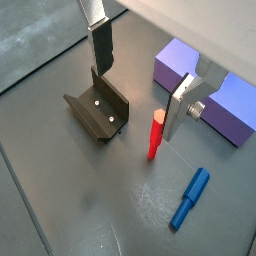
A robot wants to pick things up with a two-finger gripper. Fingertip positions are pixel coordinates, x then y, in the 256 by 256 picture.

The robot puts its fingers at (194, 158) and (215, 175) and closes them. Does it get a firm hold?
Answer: No

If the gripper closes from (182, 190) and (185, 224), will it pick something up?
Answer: No

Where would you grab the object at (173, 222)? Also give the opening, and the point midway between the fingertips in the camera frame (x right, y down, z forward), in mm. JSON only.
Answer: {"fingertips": [[178, 187], [199, 211]], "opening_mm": 45, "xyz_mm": [113, 96, 278]}

